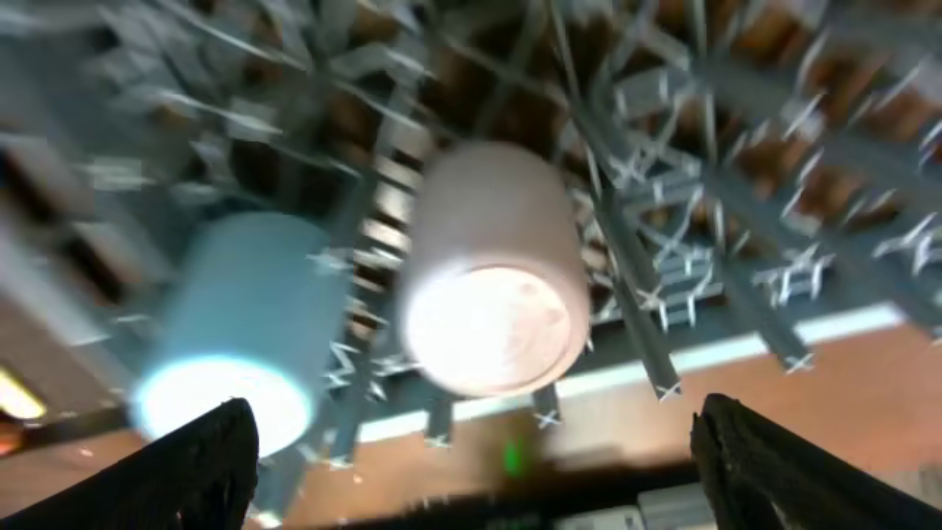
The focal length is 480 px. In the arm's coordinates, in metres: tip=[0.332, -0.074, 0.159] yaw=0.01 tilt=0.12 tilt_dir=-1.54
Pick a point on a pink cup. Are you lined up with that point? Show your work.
Pink cup: at (486, 280)
Going straight down, the gripper lands at: (466, 295)
Gap right in the picture ≈ 0.005 m
Gap up in the picture ≈ 0.005 m
Picture right, in the arm's axes = (cos(yaw), sin(yaw)) = (cos(0.01), sin(0.01)) = (1.000, 0.010)
Picture up, in the arm's axes = (-sin(yaw), cos(yaw)) = (-0.010, 1.000)
Move = gap right × picture right + gap up × picture up = 0.005 × (1.000, 0.010) + 0.005 × (-0.010, 1.000) = (0.005, 0.005) m
Target = tip + move = (0.332, -0.074) + (0.005, 0.005) = (0.337, -0.069) m
Length of the move = √(0.005² + 0.005²) = 0.007 m
Lined up (within 0.02 m)? 0.007 < 0.02, so yes
